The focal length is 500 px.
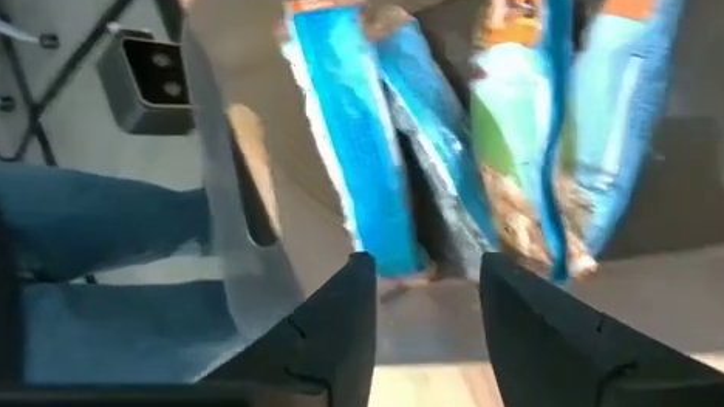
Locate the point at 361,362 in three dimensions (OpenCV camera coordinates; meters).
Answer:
(0.000, 0.025, 0.081)

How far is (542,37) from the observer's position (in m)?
0.160

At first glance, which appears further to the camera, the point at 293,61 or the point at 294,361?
the point at 293,61

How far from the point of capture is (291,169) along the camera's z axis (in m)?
0.266

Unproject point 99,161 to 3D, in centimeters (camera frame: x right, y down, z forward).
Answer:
(-94.2, -15.1, 186.1)

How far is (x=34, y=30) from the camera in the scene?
2034 mm

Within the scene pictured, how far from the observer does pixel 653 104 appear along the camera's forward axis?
15.9cm

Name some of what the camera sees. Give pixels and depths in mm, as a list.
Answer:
- silvery-blue bar (437, 172): 181 mm
- green-blue bar (519, 119): 160 mm
- blue bar (355, 150): 195 mm

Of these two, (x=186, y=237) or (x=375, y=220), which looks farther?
(x=186, y=237)

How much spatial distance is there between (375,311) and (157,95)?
220 mm

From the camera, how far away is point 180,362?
70.1 cm

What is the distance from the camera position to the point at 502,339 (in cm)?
9.1

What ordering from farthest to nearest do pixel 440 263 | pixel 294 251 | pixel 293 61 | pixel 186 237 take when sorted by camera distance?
pixel 186 237, pixel 294 251, pixel 440 263, pixel 293 61

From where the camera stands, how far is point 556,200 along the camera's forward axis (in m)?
0.165

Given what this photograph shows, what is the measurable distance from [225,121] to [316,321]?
0.474 ft

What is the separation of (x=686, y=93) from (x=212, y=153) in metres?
0.172

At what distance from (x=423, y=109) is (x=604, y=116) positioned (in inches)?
2.50

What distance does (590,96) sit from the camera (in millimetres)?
157
